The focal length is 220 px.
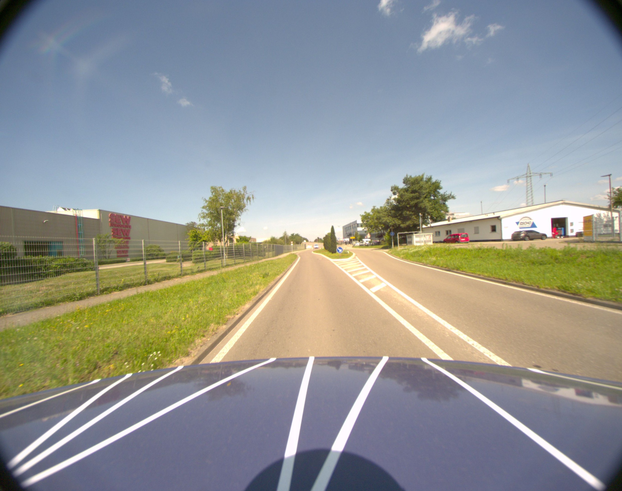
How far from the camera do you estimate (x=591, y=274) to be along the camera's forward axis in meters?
6.04

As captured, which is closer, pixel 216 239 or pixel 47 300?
pixel 47 300

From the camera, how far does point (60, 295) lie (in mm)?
7496

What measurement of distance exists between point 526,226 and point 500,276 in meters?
39.8

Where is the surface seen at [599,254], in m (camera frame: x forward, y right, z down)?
(6.88, 9.04, 0.22)

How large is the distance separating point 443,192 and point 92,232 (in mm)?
71587

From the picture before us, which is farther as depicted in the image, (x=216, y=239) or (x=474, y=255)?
(x=216, y=239)

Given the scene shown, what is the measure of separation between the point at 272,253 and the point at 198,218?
13.3 metres

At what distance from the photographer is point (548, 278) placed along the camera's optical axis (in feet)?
20.9

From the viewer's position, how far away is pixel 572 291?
17.4 ft

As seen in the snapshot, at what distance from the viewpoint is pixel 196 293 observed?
7349 millimetres

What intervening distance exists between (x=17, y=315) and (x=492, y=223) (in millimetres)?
49800

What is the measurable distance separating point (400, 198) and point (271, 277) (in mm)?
27364

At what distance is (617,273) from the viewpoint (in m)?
5.66

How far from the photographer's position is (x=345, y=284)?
8874 millimetres

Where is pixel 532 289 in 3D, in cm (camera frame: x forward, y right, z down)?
(611, 618, 117)

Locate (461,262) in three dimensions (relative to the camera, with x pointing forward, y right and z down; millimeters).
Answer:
(10541, 7182, 711)

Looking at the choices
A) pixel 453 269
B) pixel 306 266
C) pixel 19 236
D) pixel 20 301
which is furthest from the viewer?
pixel 19 236

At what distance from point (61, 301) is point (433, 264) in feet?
51.0

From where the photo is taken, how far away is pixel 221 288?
8.57m

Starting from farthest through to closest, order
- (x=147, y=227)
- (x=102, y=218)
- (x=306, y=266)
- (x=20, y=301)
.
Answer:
(x=147, y=227) → (x=102, y=218) → (x=306, y=266) → (x=20, y=301)

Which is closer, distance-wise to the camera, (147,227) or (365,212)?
(365,212)

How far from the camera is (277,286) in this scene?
922 cm
